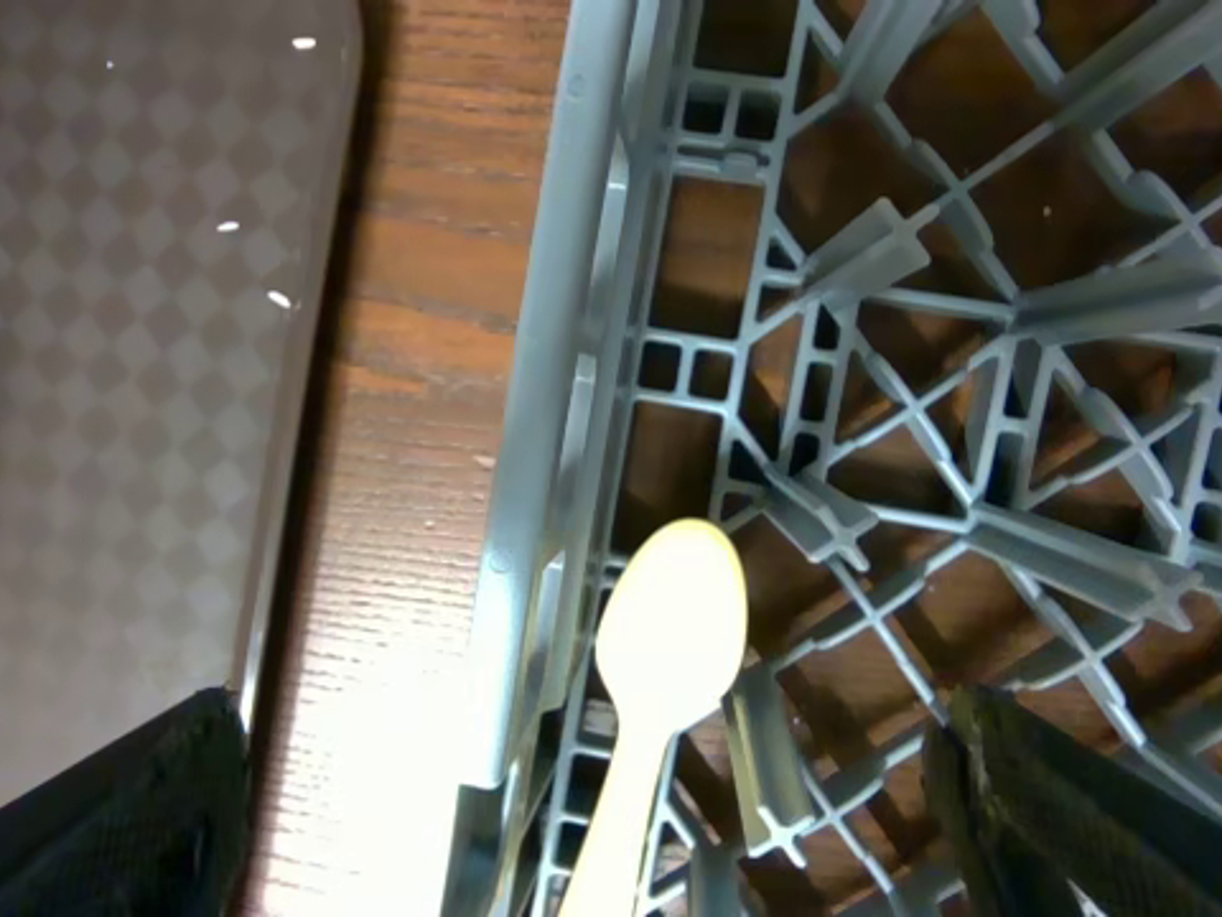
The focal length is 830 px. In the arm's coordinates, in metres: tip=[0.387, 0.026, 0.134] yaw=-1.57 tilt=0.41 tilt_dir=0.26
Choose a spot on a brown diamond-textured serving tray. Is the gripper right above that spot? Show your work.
Brown diamond-textured serving tray: pixel (57, 164)
Going straight down, the gripper lands at: (624, 593)
Offset right in the picture ≈ -0.175 m
Offset up in the picture ≈ 0.116 m
Picture right, in the arm's axes = (cos(yaw), sin(yaw)) = (cos(-1.57), sin(-1.57)) = (0.001, -1.000)
Picture up, in the arm's axes = (-sin(yaw), cos(yaw)) = (1.000, 0.001)
Move = offset right × picture right + offset up × picture up = -0.175 × (0.001, -1.000) + 0.116 × (1.000, 0.001) = (0.116, 0.175) m
Target = tip + move = (0.387, 0.026) + (0.116, 0.175) = (0.503, 0.201) m
Length of the move = √(0.116² + 0.175²) = 0.210 m
Lined up (within 0.02 m)? 0.210 ≥ 0.02, so no
